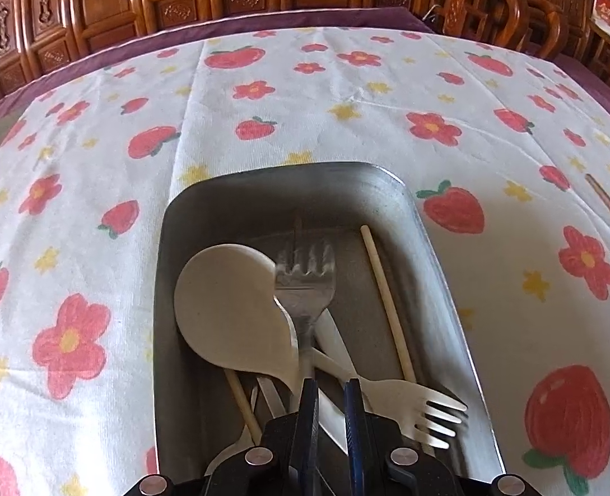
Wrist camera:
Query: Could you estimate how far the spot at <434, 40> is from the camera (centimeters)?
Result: 47.7 centimeters
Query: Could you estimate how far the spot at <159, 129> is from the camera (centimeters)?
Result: 30.6 centimeters
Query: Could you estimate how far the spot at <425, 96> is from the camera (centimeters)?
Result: 33.9 centimeters
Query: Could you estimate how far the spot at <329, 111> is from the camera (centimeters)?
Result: 31.0 centimeters
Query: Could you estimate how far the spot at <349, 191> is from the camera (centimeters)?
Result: 19.1 centimeters
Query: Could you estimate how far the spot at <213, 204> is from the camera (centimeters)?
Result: 18.1 centimeters
